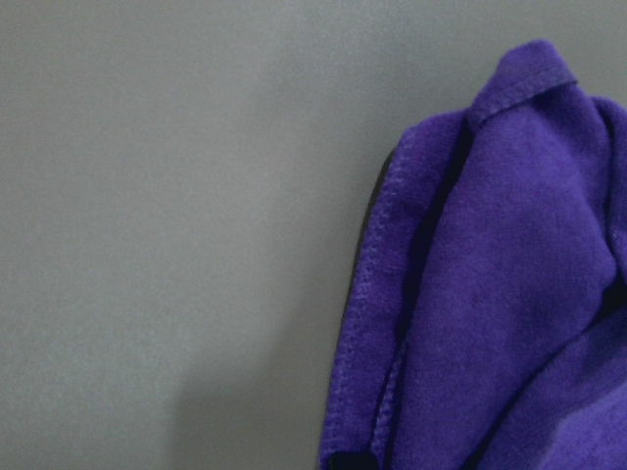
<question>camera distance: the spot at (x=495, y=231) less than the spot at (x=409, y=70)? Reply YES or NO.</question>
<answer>YES</answer>
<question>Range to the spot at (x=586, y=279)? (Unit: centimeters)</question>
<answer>14.2 cm, roughly.</answer>
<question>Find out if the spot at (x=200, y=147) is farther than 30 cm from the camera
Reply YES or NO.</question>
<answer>NO</answer>
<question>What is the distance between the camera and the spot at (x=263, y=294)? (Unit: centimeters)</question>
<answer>Close to 15.6 cm.</answer>
